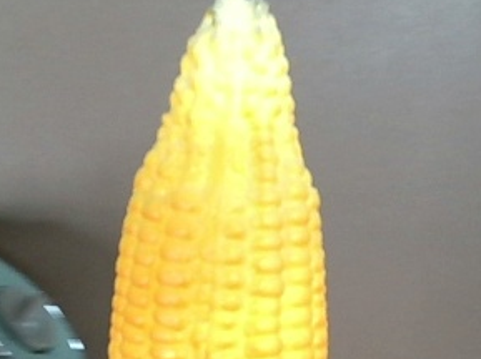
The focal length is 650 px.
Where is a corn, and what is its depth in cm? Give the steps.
Position in the image: (218, 326)
Edges: (112, 310), (325, 310)
Apparent span = 325 - 112 = 213 px
Real span ~ 4.0 cm
Depth = focal length * real span / apparent span = 650 * 4.0 / 213 = 12.2 cm
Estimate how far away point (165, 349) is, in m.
0.114
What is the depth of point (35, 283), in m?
0.404
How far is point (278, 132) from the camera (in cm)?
11.9
